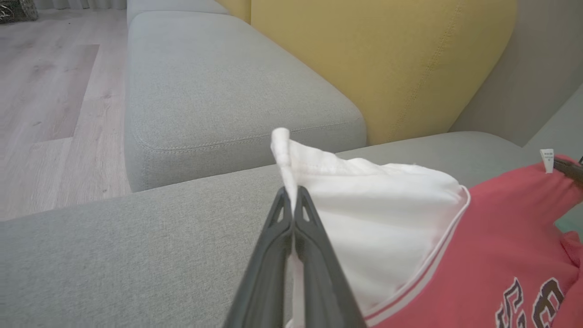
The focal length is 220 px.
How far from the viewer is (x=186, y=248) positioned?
0.22 m

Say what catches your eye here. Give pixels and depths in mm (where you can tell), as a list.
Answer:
- white sleeve (377, 214)
- yellow back cushion (387, 58): 549 mm

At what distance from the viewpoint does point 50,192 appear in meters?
0.64

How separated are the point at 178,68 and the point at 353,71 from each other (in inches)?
18.79

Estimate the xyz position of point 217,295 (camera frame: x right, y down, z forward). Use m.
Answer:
(-0.063, 0.104, 0.188)

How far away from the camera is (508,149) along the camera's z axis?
0.50 metres

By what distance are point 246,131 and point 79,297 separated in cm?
33.4

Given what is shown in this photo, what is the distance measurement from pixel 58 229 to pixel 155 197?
0.315 feet

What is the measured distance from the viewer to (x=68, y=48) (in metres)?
1.43

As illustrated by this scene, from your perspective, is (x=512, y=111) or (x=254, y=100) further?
(x=512, y=111)

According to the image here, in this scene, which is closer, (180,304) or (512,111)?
(180,304)

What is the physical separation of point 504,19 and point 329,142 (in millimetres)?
485

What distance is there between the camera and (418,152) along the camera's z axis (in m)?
0.42

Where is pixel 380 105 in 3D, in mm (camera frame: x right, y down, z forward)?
(242, -185, 600)

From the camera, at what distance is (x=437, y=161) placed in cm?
39.5

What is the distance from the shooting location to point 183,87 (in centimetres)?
48.5

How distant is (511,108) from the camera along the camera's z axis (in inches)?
23.21

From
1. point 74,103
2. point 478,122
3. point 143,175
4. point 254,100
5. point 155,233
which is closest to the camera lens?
point 155,233
